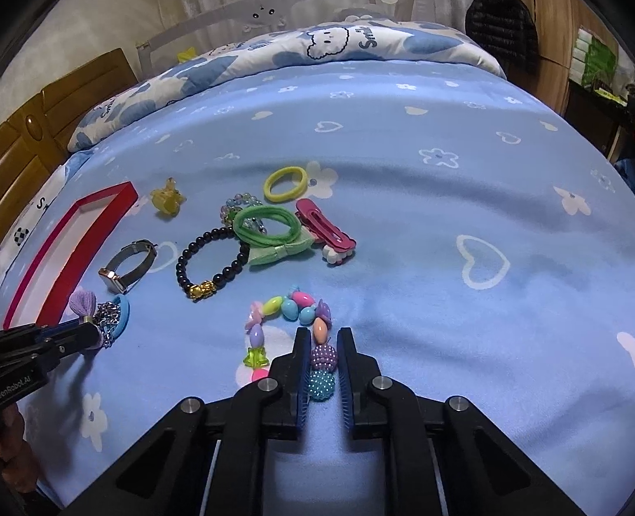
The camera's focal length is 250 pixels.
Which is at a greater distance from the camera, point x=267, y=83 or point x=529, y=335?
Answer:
Point x=267, y=83.
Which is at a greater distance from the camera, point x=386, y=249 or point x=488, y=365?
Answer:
Point x=386, y=249.
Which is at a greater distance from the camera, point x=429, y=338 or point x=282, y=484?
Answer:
Point x=429, y=338.
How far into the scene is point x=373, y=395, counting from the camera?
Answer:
About 70 mm.
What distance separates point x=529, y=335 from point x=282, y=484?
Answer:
About 146 mm.
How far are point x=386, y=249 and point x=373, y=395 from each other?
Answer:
About 106 mm.
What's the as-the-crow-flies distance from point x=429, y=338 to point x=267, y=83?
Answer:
About 707 mm.
